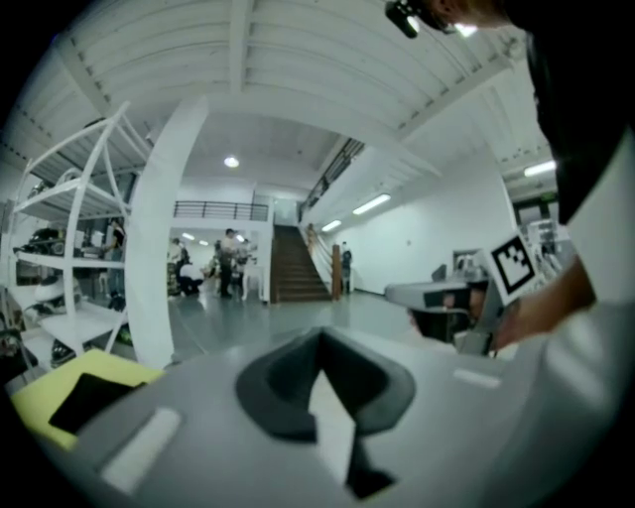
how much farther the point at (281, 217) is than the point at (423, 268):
4.37m
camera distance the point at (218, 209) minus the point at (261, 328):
4.16m
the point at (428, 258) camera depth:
2.52m
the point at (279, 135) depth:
4.64m
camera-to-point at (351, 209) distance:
4.39m
